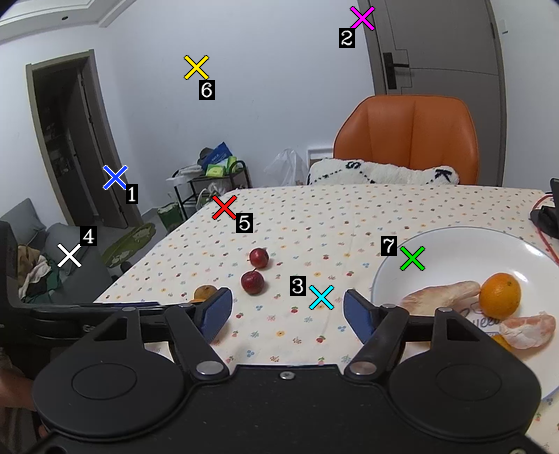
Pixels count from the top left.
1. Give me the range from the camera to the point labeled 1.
Measured from the camera, the point labeled 1 is 2.236 meters away.
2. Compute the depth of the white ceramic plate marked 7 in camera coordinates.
The camera is separated from the white ceramic plate marked 7 by 0.233 meters.
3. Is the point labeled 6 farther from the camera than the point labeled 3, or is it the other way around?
Between the point labeled 6 and the point labeled 3, the one lying at greater depth is the point labeled 6.
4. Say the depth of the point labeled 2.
The camera sees the point labeled 2 at a depth of 1.122 meters.
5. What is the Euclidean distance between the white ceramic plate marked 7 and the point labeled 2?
The segment joining the white ceramic plate marked 7 and the point labeled 2 has a length of 1.607 meters.
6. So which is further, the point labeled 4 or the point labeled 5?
Between the point labeled 4 and the point labeled 5, the object deeper in the scene is the point labeled 4.
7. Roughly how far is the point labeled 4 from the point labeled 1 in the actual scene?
Measured in 3D, the distance from the point labeled 4 to the point labeled 1 is 1.445 meters.
